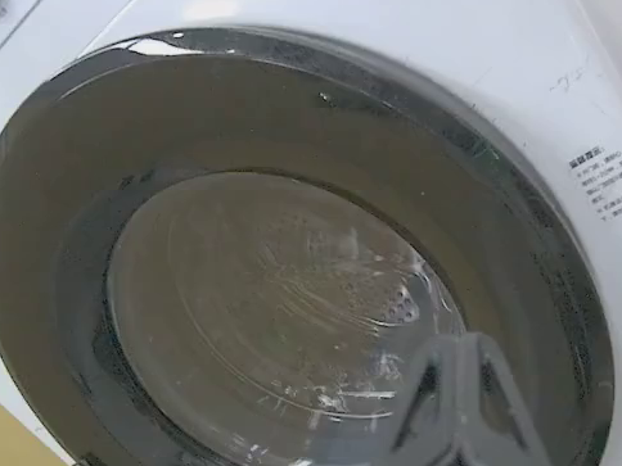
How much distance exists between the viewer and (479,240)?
1.222 feet

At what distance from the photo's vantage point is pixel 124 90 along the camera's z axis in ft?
1.409

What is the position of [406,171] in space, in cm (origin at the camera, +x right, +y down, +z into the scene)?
(5.7, -3.6, 37.6)

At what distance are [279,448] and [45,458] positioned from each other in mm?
778

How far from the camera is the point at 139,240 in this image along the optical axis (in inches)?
20.39

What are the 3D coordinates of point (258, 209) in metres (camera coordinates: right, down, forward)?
(-0.036, -0.016, 0.488)

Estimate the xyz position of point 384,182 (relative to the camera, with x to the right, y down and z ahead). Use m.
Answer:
(0.045, -0.030, 0.389)

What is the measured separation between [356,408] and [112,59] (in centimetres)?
32.9

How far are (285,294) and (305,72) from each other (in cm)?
21.4

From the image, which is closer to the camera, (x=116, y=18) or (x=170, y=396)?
(x=116, y=18)

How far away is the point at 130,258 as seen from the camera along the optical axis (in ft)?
1.739

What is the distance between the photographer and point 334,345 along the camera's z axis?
21.31 inches

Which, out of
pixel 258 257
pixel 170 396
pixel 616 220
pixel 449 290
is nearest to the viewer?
pixel 616 220

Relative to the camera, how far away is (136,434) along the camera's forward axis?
1.935 ft

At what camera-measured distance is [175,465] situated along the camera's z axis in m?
0.590

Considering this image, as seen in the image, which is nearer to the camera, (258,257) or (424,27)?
(424,27)

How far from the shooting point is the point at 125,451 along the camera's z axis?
0.587 meters

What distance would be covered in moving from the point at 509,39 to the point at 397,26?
0.211ft

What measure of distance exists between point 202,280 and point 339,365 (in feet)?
0.437

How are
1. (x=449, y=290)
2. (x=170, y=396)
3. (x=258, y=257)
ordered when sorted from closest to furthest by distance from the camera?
(x=449, y=290) → (x=258, y=257) → (x=170, y=396)

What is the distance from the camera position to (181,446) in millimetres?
593

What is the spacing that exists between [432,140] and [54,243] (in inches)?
11.90

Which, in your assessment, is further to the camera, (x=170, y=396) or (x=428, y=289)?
(x=170, y=396)
